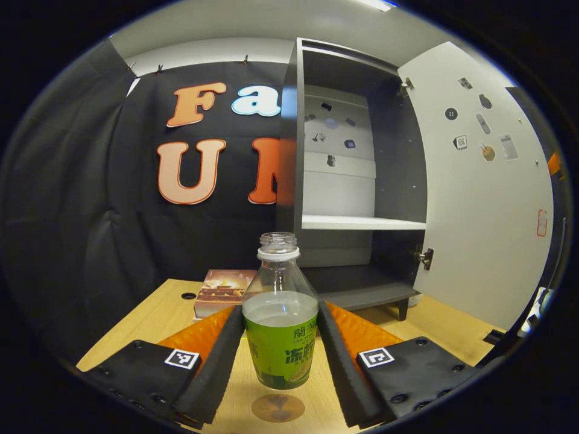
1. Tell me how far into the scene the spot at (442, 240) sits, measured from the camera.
35.3 cm
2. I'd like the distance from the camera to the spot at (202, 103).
73.2 cm
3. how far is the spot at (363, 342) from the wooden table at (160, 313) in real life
62.5 cm
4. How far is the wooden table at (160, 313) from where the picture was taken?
43.0 cm
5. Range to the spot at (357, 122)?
67.5 cm
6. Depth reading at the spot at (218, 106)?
74.6 cm
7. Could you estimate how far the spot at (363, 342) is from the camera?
7.8 cm
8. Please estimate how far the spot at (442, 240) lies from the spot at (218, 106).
105.4 cm
